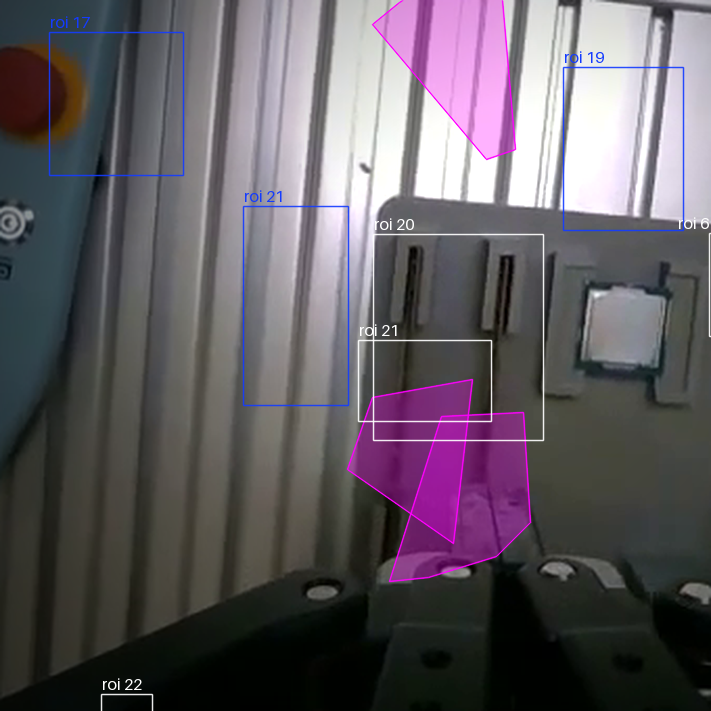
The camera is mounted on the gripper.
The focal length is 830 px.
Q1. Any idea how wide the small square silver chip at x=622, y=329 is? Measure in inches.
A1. 1.3 in

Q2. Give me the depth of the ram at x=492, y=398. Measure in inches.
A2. 13.5 in

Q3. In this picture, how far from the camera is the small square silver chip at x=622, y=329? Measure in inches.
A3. 13.2 in

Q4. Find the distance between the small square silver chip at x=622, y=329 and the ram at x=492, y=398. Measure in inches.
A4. 2.4 in

